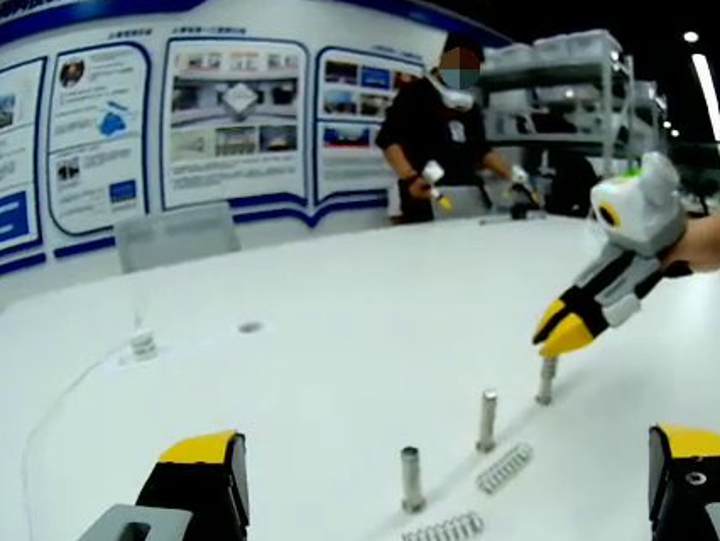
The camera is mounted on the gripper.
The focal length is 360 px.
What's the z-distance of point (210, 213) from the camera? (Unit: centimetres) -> About 112.3 cm.
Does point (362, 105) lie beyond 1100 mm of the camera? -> Yes.
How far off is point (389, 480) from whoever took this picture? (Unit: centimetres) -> About 24.0 cm.
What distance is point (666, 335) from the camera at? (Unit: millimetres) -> About 373 mm.
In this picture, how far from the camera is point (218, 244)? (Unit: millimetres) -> About 1131 mm.
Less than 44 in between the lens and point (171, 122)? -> No.
